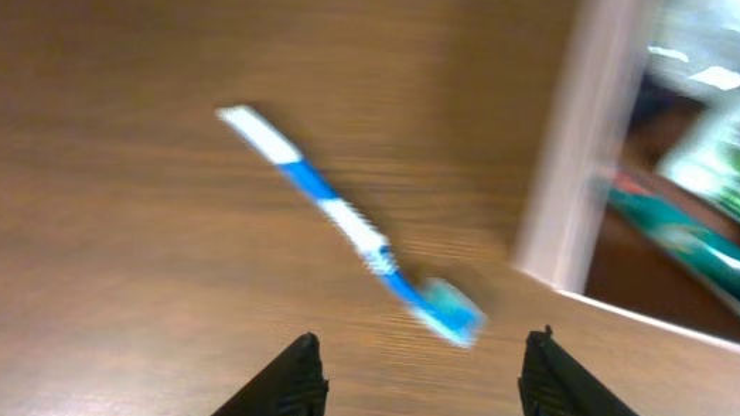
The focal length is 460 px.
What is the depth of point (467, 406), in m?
0.261
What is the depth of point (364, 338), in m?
0.264
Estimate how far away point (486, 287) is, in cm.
26.6
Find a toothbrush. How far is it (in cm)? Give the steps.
Pixel: (440, 304)
Edge pixels: (218, 109), (474, 336)
Span in pixels = sqrt((474 - 218)**2 + (336 - 109)**2) = 342 px
Real span ~ 20.3 cm
Depth = focal length * real span / span in pixels = 460 * 20.3 / 342 = 27.3 cm
